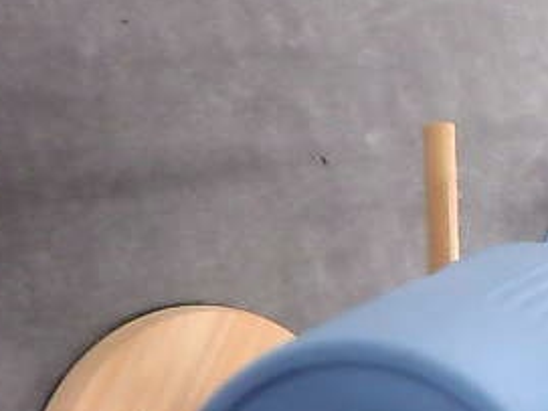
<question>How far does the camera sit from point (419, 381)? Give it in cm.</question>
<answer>9.7</answer>
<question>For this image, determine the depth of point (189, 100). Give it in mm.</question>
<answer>429</answer>
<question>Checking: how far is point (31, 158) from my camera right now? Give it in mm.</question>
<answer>376</answer>
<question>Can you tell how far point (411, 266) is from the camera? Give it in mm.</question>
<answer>474</answer>
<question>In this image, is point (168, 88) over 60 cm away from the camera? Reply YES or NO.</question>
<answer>NO.</answer>
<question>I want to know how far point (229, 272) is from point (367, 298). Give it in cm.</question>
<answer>7.8</answer>
